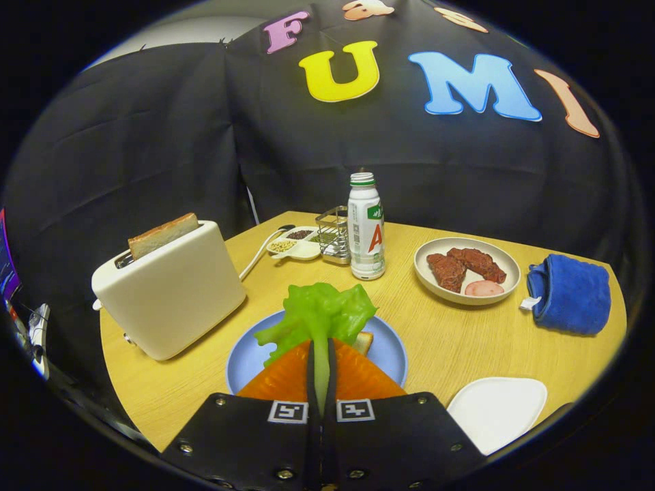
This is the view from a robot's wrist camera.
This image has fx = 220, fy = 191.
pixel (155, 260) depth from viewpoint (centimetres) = 22
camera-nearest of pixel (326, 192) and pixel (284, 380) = pixel (284, 380)
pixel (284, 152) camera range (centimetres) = 82
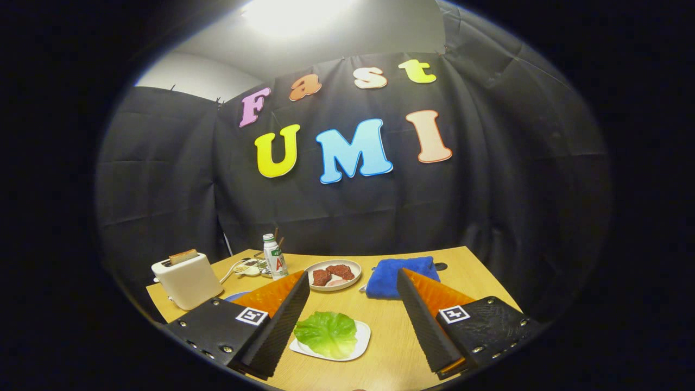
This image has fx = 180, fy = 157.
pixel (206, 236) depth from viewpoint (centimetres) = 93
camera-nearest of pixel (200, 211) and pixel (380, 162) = pixel (380, 162)
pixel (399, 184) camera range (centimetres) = 77
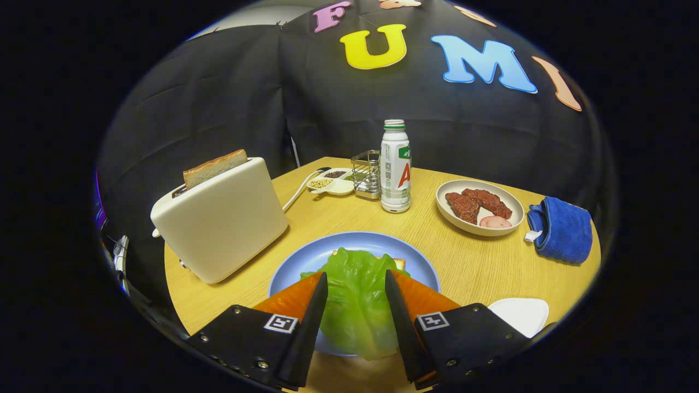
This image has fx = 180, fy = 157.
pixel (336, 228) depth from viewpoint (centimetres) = 34
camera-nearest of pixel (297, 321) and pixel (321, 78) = pixel (297, 321)
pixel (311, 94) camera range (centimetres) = 74
